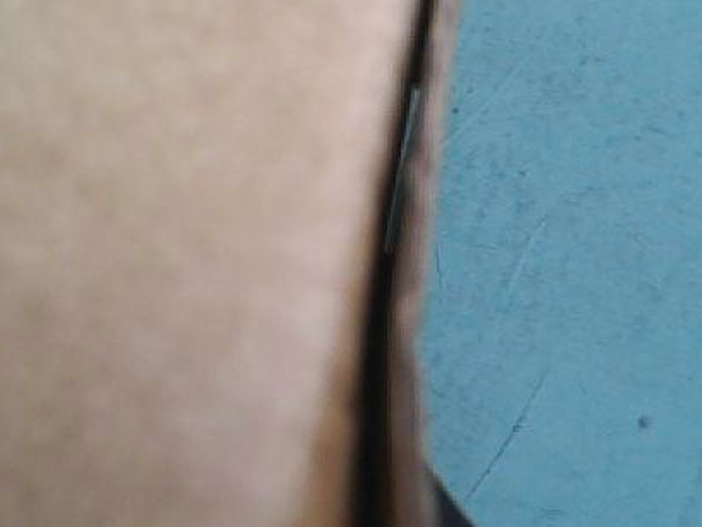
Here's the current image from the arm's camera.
For this image, determine the depth of the point at <644, 219>. [millimetres] Use a full sentence.
=> The camera's distance to the point at <644, 219> comes out to 273 mm.
For this image, determine the depth of the point at <465, 164>. [millimetres] Use a full sentence.
=> The camera's distance to the point at <465, 164> comes out to 277 mm.
For this image, determine the depth of the point at <695, 364>. [millimetres] Use a full sentence.
=> The camera's distance to the point at <695, 364> comes out to 260 mm.
For this image, determine the depth of the point at <697, 369>. [millimetres] Use a full sentence.
=> The camera's distance to the point at <697, 369> comes out to 260 mm.
For this image, determine the depth of the point at <692, 241>. [millimetres] Use a full sentence.
=> The camera's distance to the point at <692, 241> comes out to 272 mm.
For this image, determine the depth of the point at <525, 33>. [millimetres] Use a full sentence.
=> The camera's distance to the point at <525, 33> comes out to 292 mm.
